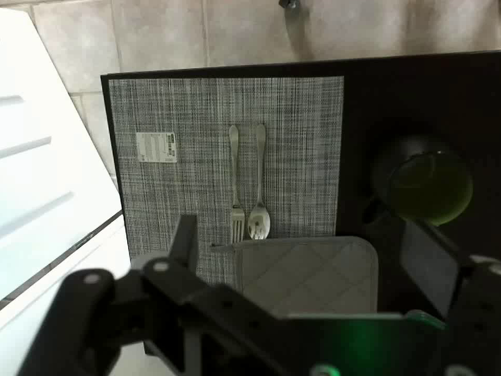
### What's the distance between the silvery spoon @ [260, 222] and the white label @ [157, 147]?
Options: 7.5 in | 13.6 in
7.5 in

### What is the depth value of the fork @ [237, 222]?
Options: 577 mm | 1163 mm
577 mm

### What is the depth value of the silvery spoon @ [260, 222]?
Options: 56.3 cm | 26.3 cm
56.3 cm

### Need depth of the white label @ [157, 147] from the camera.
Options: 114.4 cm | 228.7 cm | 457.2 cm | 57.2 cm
57.2 cm

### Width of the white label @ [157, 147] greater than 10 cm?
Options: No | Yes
No

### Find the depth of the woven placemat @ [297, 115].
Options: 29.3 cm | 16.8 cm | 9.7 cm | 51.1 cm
51.1 cm

